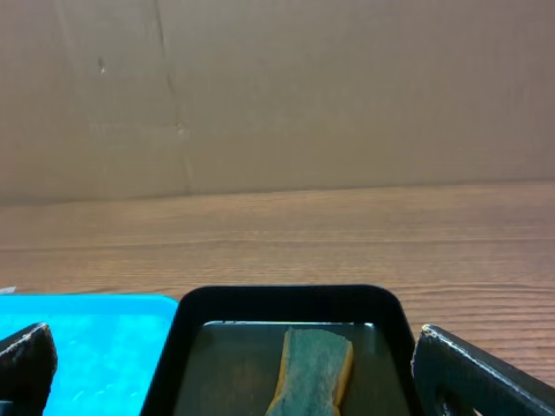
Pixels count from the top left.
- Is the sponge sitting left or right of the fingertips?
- right
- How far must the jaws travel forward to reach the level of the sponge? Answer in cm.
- 13.9 cm
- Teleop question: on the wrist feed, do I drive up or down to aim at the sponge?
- down
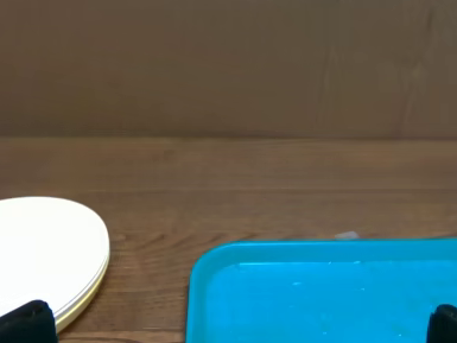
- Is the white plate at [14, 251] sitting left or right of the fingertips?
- left
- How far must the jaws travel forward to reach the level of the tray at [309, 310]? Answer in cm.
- 16.5 cm
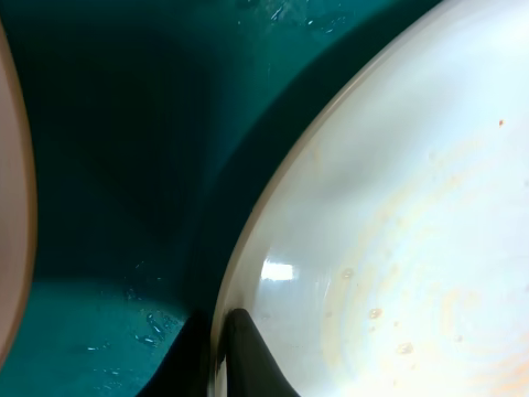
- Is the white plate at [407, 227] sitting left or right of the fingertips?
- right
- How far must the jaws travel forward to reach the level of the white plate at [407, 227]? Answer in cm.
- 1.1 cm
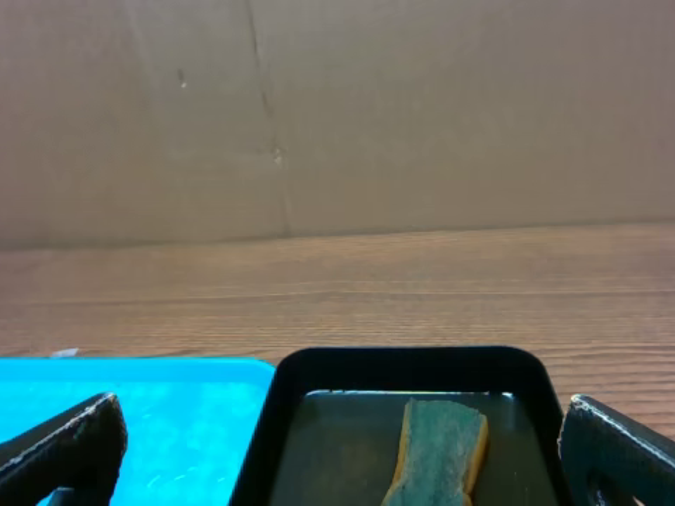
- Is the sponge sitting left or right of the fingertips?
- right
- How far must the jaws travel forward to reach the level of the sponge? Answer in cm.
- 12.4 cm
